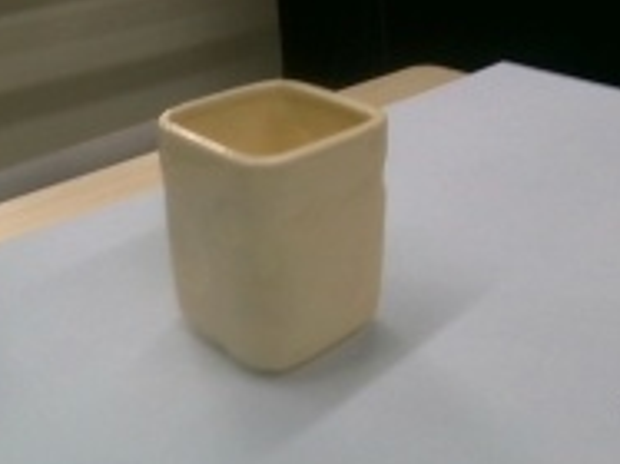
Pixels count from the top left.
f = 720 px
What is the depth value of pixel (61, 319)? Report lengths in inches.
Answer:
~14.2 in
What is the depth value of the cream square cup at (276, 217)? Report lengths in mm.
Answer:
~281 mm
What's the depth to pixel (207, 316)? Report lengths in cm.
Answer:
~33.3 cm
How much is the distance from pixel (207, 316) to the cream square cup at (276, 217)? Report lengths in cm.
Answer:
~7.7 cm
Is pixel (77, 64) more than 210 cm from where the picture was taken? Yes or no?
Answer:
no
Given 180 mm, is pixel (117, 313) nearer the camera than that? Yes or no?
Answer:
no
